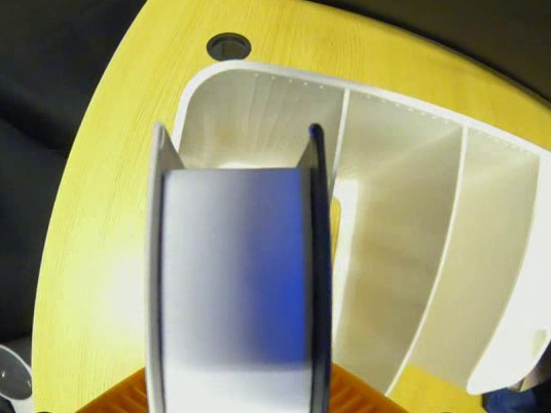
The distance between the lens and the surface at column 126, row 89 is 30.8 cm.
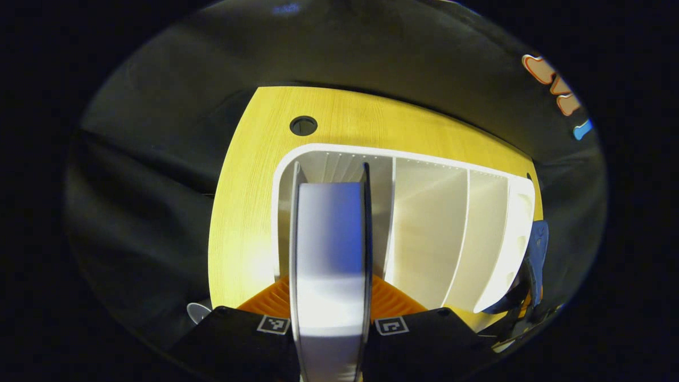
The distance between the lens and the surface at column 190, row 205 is 46.0 cm.
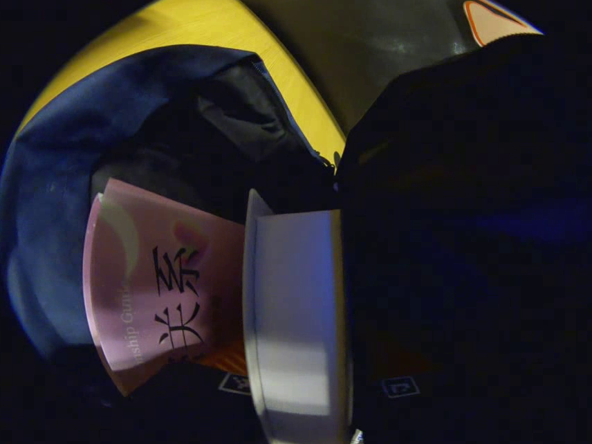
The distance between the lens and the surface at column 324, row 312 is 6.7 cm.
